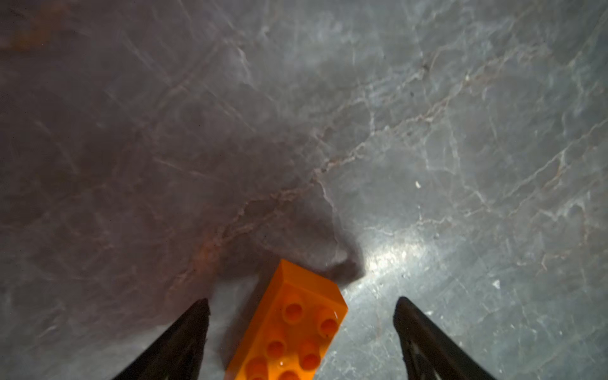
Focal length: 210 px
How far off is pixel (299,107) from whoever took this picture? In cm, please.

Roughly 9.6 cm from the viewpoint.

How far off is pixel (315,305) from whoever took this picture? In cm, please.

Roughly 8.9 cm from the viewpoint.

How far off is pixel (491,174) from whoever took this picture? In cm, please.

Roughly 11.5 cm from the viewpoint.

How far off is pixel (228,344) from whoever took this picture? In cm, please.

Roughly 10.7 cm from the viewpoint.

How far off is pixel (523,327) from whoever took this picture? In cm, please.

Roughly 13.5 cm from the viewpoint.

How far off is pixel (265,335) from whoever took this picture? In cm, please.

Roughly 8.8 cm from the viewpoint.

